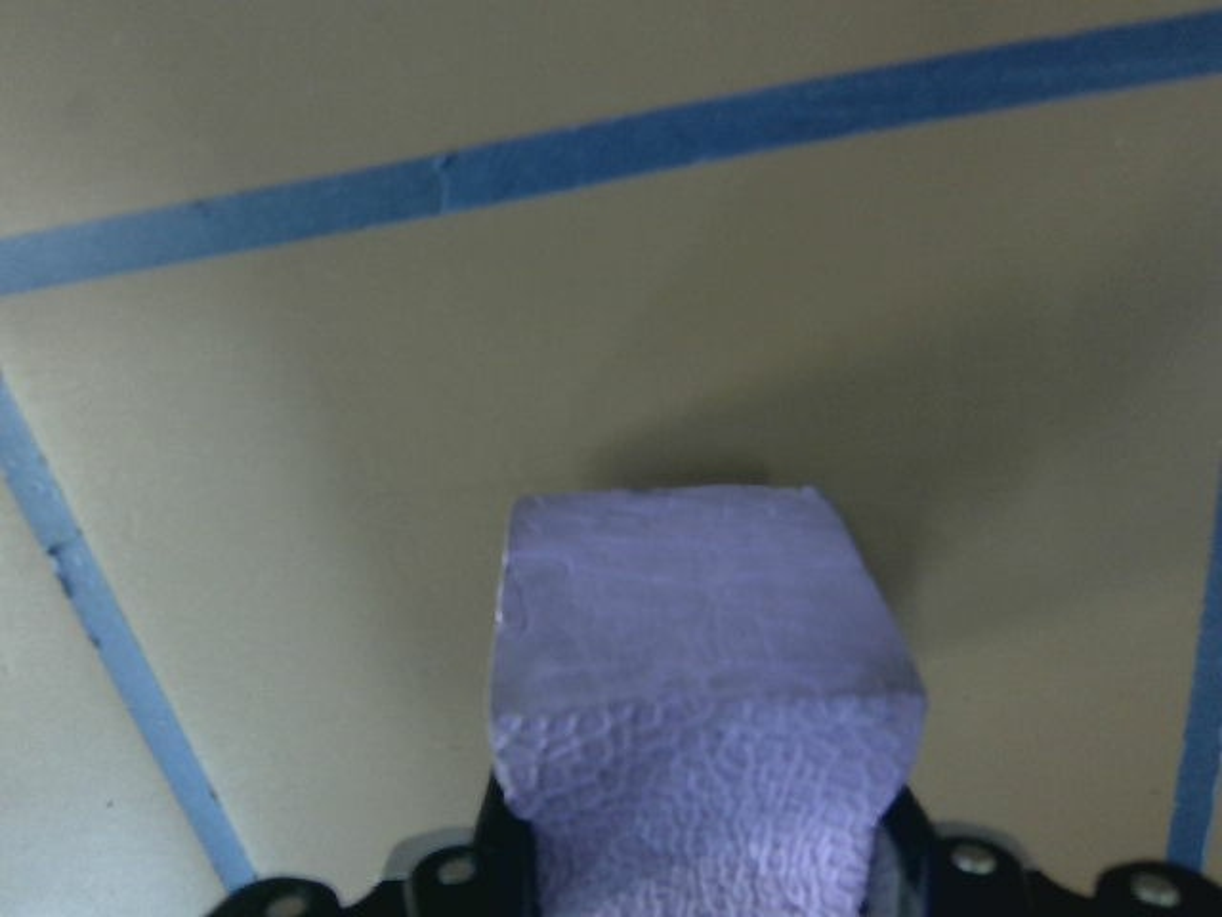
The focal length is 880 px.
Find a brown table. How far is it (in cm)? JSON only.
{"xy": [573, 325], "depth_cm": 16.4}
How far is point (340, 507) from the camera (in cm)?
18.2
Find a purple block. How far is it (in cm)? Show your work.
Pixel: (695, 700)
Edge pixels: (489, 701), (925, 701)
Span in pixels = 925 - 489 = 436 px
Physical span ≈ 5.6 cm
Depth = focal length * physical span / span in pixels = 880 * 5.6 / 436 = 11.3 cm
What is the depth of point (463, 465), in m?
0.18
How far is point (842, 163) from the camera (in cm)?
15.1
